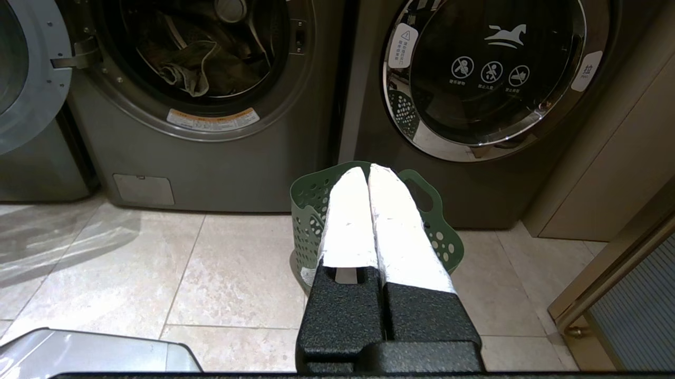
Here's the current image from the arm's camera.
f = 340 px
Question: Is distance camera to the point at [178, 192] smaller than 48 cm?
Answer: No

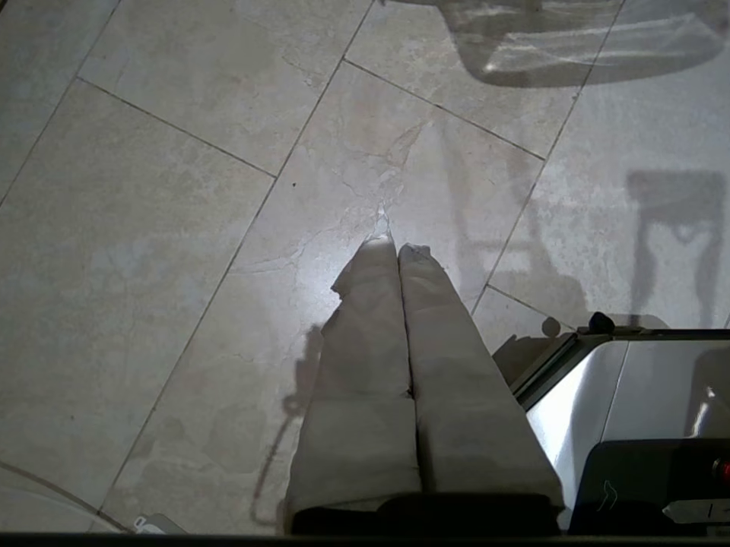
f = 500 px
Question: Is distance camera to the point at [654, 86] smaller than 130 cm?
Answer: Yes

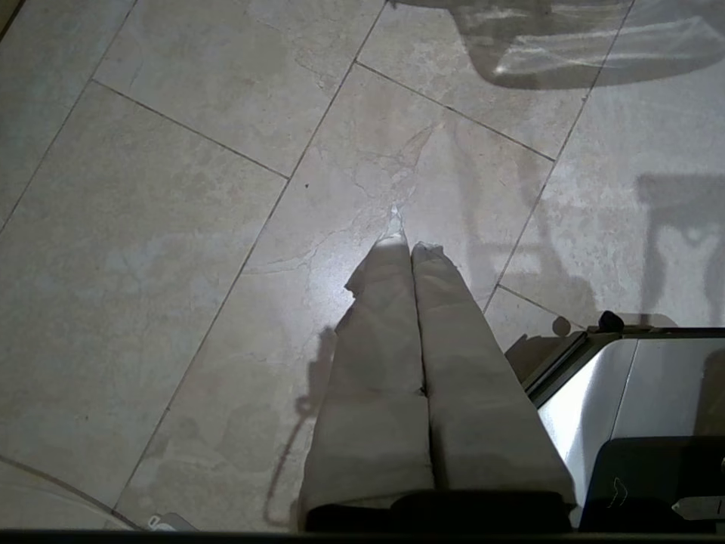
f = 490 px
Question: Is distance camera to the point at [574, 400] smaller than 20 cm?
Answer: No

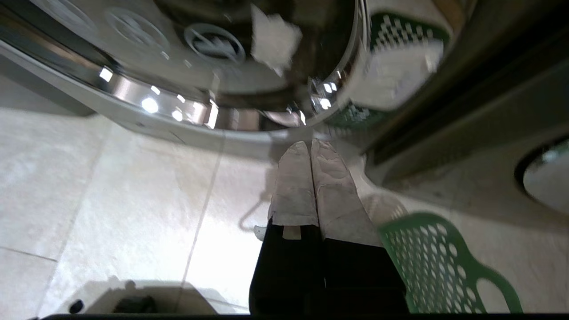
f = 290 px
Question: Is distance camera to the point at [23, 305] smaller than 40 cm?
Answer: No

